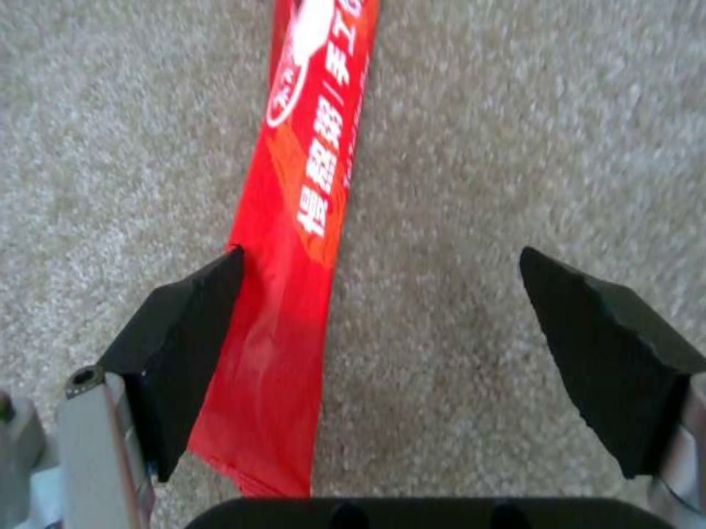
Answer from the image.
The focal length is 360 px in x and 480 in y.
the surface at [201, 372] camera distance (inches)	3.9
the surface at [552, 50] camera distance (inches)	7.4
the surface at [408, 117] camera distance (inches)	7.5
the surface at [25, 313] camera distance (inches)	7.7
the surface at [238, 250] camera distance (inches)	5.3
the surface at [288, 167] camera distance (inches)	5.7
